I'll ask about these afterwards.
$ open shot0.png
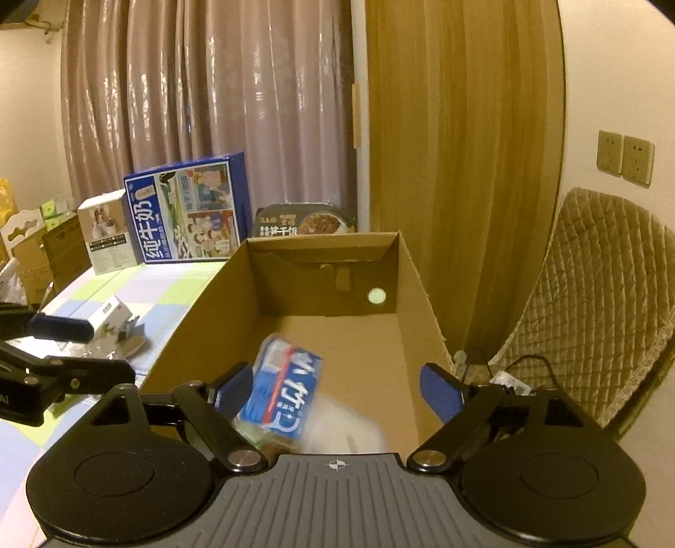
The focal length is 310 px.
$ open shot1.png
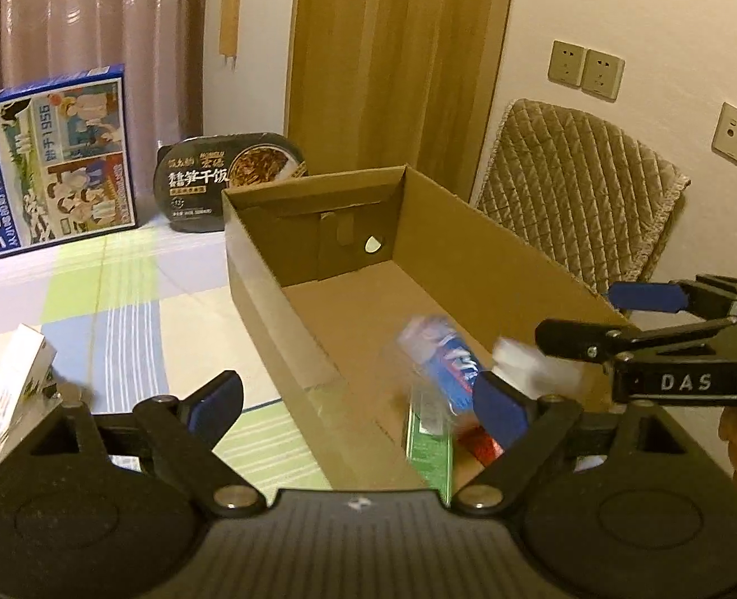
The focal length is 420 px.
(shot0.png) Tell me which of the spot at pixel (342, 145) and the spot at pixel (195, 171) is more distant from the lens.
The spot at pixel (342, 145), I'd say.
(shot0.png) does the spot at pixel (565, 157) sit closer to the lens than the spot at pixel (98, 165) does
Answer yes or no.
yes
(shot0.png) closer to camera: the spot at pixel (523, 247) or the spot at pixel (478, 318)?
The spot at pixel (523, 247) is the nearer one.
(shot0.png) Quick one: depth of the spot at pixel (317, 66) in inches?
45.9 inches or so.
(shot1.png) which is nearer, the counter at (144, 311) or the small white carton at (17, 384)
The small white carton is the nearer one.
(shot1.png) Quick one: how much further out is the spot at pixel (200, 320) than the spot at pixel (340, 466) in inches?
About 6.2 inches further away.
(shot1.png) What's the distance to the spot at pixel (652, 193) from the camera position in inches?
Looks like 22.5 inches.
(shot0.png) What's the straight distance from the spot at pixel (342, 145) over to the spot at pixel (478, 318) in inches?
I get 38.7 inches.
